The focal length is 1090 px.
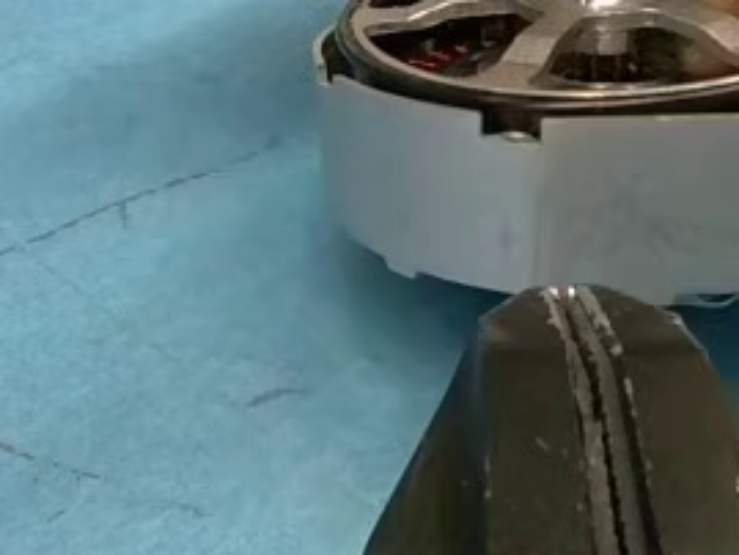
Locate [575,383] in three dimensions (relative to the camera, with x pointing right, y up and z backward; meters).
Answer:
(0.015, -0.008, -0.078)

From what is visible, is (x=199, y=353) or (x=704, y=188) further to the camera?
(x=199, y=353)

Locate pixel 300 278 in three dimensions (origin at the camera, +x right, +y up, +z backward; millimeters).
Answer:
(-11, 0, -189)

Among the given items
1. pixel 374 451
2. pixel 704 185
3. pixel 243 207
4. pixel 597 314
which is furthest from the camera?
pixel 243 207

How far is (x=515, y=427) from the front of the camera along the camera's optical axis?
2.90 inches

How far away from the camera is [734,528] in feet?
0.216

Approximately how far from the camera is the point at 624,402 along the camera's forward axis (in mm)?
75

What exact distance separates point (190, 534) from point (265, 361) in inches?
1.28

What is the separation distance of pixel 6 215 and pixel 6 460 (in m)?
0.058

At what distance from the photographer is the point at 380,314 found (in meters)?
0.181

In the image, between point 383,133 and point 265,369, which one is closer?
point 383,133

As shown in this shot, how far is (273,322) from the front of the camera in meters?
0.181

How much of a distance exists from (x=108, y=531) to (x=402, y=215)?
0.059 metres

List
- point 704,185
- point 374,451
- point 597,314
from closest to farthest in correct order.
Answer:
1. point 597,314
2. point 704,185
3. point 374,451

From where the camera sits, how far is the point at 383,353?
0.573 feet

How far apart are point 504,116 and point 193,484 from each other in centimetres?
6.8

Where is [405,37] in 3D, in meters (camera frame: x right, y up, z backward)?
(0.006, 0.038, -0.172)

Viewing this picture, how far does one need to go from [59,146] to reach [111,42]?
1.60 inches

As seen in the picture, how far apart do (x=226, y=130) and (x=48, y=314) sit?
5.8cm

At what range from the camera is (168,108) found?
23.0 centimetres

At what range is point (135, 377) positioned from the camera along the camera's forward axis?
0.173 meters

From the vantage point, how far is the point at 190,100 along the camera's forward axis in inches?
9.14

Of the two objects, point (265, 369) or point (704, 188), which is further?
point (265, 369)
